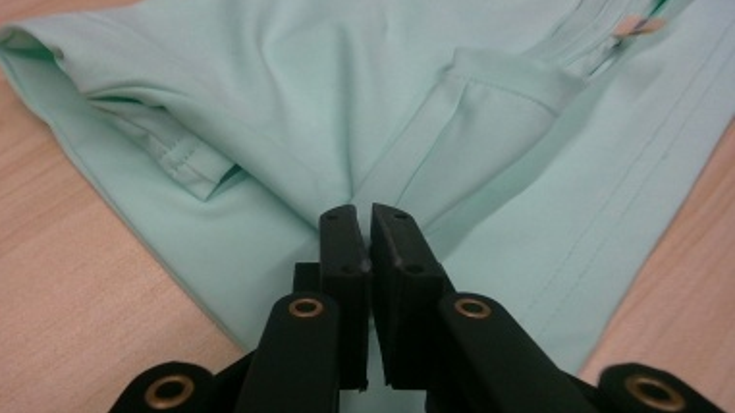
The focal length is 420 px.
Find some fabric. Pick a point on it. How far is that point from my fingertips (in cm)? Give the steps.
Where the fingertips would meet: at (361, 240), depth ≈ 11.4 cm
Fabric: at (249, 103), depth ≈ 13.9 cm
Forward = object depth - fingertip depth = 13.9 - 11.4 = 2.5 cm
Right of the fingertips ≈ -3.5 cm
Down from the fingertips ≈ -4.4 cm
Distance = √(forward² + right² + down²) = √(2.5² + (-3.5)² + (-4.4)²) = 6.2 cm
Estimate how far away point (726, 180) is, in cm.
14.2
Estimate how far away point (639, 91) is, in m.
0.162
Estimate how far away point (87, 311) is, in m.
0.112
